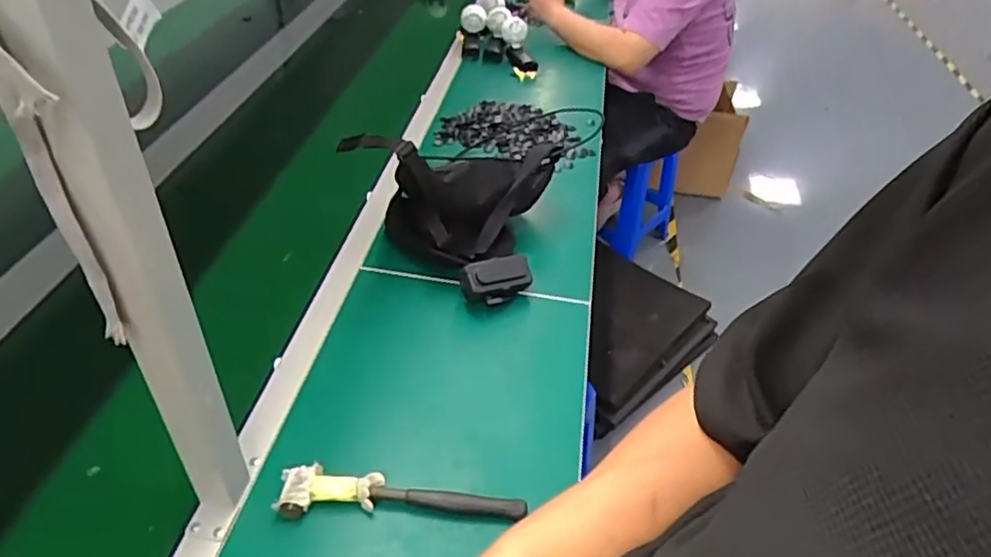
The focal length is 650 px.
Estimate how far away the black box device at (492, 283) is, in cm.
92.7
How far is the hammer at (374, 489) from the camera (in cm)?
69.2
